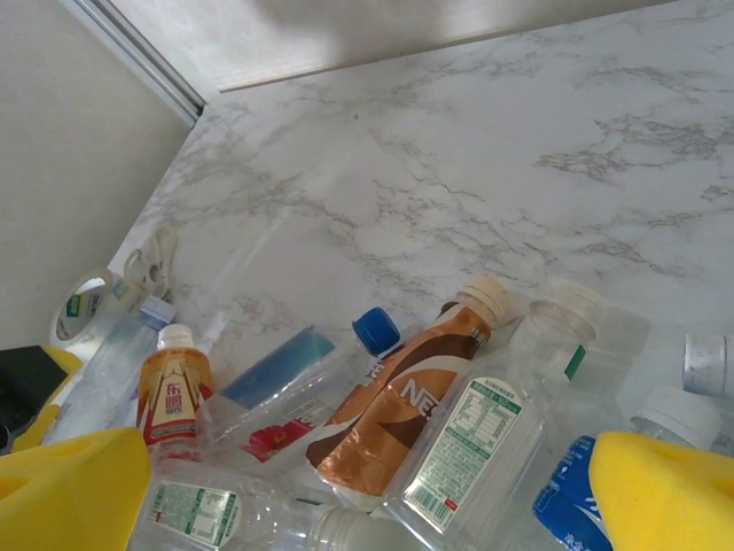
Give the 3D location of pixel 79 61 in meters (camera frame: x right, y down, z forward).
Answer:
(-0.413, -0.314, 0.644)

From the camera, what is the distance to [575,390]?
27.1 centimetres

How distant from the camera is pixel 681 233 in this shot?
28.4 centimetres

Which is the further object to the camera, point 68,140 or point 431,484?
point 68,140

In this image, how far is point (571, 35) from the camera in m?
0.41

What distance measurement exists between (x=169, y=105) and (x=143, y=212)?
0.737ft

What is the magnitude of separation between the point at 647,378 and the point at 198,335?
0.39m

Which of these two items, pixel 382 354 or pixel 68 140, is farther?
pixel 68 140

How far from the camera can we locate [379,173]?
448 mm

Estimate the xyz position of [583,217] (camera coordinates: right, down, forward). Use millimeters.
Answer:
(155, -44, 321)

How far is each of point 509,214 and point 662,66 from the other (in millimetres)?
167

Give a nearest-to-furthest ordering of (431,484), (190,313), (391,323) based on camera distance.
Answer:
(431,484), (391,323), (190,313)

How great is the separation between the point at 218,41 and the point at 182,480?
578 millimetres

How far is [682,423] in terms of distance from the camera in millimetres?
200

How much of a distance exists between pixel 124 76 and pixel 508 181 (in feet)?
2.10

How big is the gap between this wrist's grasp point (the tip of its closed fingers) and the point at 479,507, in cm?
15.4

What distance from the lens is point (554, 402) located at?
242 mm

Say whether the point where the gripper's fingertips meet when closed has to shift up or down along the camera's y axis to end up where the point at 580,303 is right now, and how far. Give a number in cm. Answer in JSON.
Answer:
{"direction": "up", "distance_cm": 2.3}

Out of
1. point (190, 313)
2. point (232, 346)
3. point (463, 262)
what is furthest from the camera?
point (190, 313)

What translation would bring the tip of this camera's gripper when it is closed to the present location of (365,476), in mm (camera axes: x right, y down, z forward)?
(-1, 73, 155)

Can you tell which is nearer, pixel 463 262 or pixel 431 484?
pixel 431 484

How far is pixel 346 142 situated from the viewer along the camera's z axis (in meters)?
0.50

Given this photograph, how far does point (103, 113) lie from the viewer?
67.7cm

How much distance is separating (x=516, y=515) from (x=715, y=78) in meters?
0.33

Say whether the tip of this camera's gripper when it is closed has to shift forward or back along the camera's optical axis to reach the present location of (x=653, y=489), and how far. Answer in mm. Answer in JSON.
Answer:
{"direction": "back", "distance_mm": 18}

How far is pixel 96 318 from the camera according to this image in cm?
50.5

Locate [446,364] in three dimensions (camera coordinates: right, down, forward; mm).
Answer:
(48, 51, 273)
